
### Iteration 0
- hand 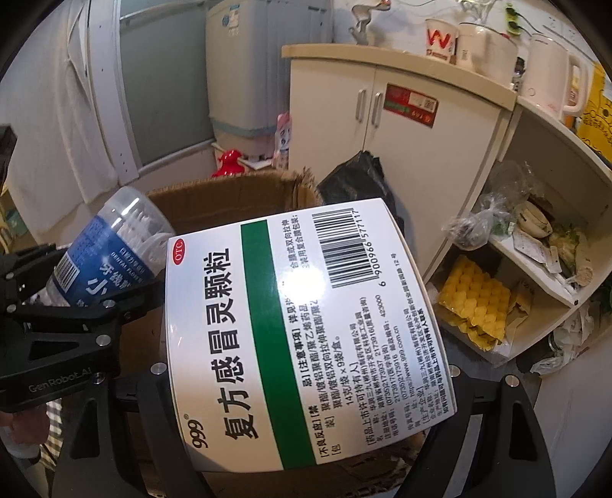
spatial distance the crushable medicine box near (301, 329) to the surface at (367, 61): 67 centimeters
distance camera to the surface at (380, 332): 6 centimeters
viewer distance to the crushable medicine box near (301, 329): 6 centimeters

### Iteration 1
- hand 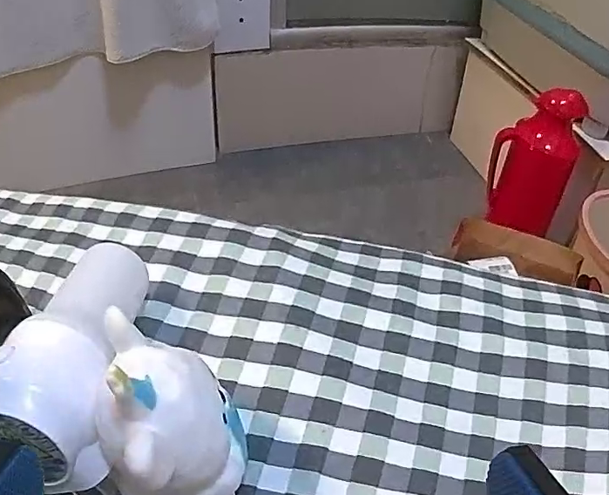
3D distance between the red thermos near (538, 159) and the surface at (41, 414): 84 centimeters
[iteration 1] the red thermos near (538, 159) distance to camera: 81 centimeters
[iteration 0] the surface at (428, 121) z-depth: 45 centimeters
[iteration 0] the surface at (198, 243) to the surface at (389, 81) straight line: 63 centimeters
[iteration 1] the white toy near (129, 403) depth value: 13 centimeters
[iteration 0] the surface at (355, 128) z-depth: 62 centimeters
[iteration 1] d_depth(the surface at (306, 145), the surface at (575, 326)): 104 centimeters
